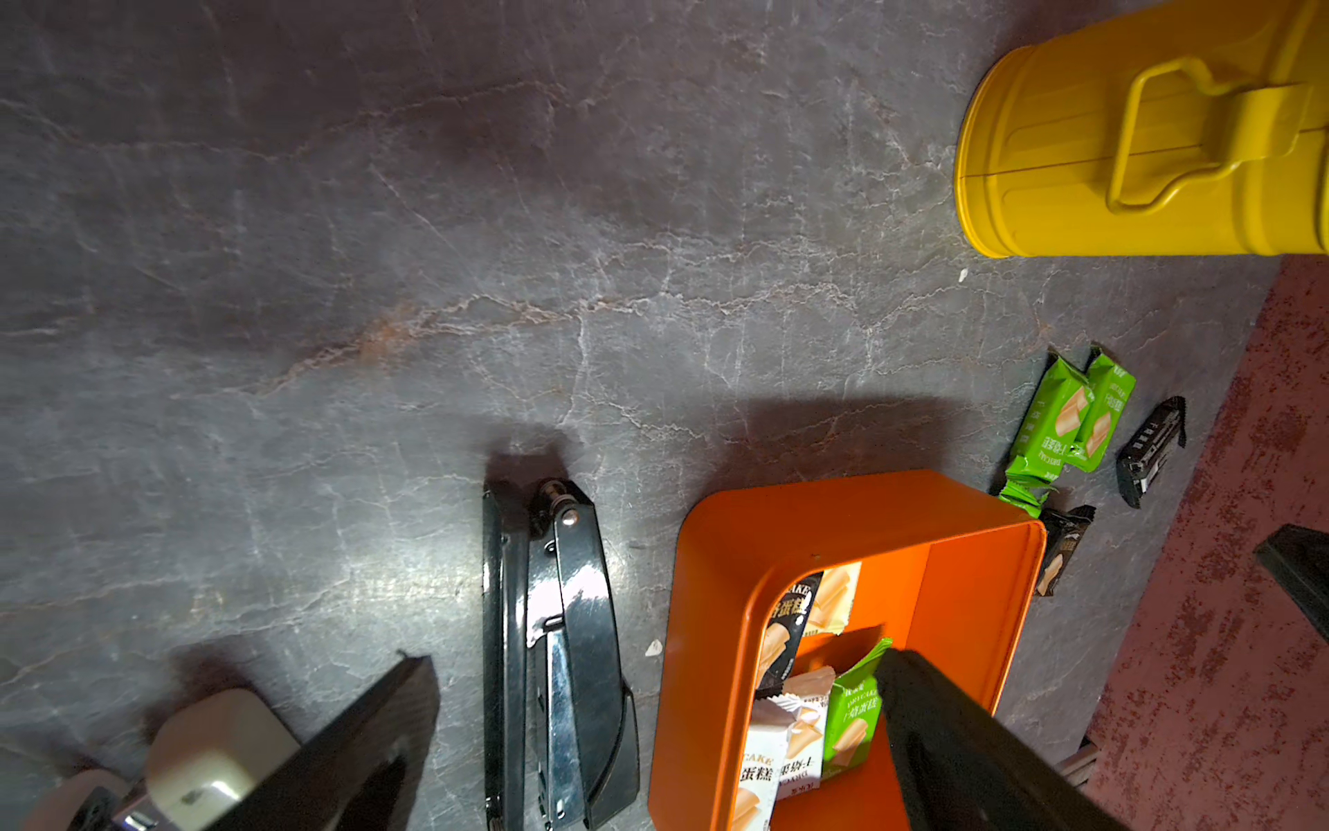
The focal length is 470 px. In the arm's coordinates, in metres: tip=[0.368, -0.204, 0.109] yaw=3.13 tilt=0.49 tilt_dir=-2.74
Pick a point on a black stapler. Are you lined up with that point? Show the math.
Black stapler: at (551, 627)
Spot straight below the gripper: (567, 520)
Gap right in the image ≈ -0.008 m
Gap up in the image ≈ -0.038 m
Image right, in the arm's axes = (cos(yaw), sin(yaw)) = (cos(3.13), sin(3.13)) = (-1.000, 0.012)
Image up, in the arm's axes = (-sin(yaw), cos(yaw)) = (-0.012, -1.000)
Move = gap right × image right + gap up × image up = -0.008 × (-1.000, 0.012) + (-0.038) × (-0.012, -1.000) = (0.008, 0.038) m
New position = tip + move = (0.368, -0.204) + (0.008, 0.038) = (0.376, -0.166) m
Distance to move = √(0.008² + 0.038²) = 0.039 m
Lined up (within 0.02 m)? 0.039 ≥ 0.02, so no
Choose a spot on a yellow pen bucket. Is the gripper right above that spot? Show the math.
Yellow pen bucket: at (1146, 133)
Spot straight below the gripper: (567, 520)
Gap right in the image ≈ 0.202 m
Gap up in the image ≈ 0.116 m
Image right, in the arm's axes = (cos(yaw), sin(yaw)) = (cos(3.13), sin(3.13)) = (-1.000, 0.012)
Image up, in the arm's axes = (-sin(yaw), cos(yaw)) = (-0.012, -1.000)
Move = gap right × image right + gap up × image up = 0.202 × (-1.000, 0.012) + 0.116 × (-0.012, -1.000) = (-0.203, -0.114) m
New position = tip + move = (0.368, -0.204) + (-0.203, -0.114) = (0.165, -0.318) m
Distance to move = √((-0.203)² + (-0.114)²) = 0.233 m
Lined up (within 0.02 m)? 0.233 ≥ 0.02, so no
